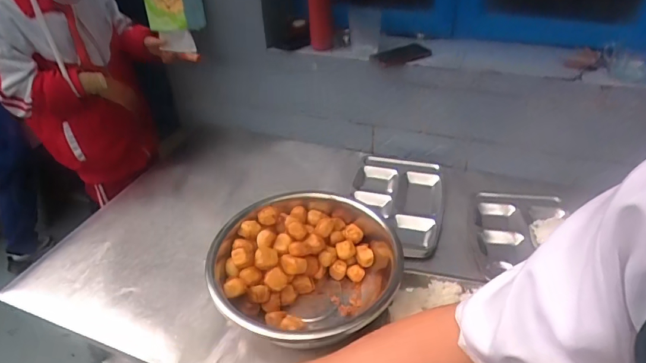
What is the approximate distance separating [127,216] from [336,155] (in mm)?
648

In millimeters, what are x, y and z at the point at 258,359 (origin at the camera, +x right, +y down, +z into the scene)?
(-124, 342, 824)

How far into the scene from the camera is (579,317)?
277mm

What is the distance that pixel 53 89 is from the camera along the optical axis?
114.3 cm

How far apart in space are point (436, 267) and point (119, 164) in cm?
102.4

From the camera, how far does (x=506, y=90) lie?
107.1cm

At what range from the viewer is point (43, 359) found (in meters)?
1.539

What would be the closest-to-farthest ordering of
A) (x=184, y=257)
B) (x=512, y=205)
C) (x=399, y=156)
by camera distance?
(x=184, y=257) < (x=512, y=205) < (x=399, y=156)

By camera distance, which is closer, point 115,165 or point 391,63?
point 391,63

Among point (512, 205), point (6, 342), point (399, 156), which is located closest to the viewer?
point (512, 205)

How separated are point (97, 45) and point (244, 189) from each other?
59.8 cm

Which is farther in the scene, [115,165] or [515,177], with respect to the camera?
[115,165]

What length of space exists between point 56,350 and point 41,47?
1089 mm

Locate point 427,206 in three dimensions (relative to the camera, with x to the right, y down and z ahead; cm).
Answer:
(27.6, 6.5, 113.3)

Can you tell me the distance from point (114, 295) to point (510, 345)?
2.847ft

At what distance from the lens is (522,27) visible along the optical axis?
102.1 centimetres

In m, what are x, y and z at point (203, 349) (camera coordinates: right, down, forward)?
(-0.240, 0.337, 0.860)

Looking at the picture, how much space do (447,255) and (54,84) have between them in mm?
1106

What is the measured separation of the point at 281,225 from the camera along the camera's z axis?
0.997 m

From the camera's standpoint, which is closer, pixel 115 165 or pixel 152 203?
pixel 152 203

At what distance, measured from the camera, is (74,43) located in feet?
3.899

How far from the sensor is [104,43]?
4.167 ft

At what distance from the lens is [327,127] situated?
132.6cm
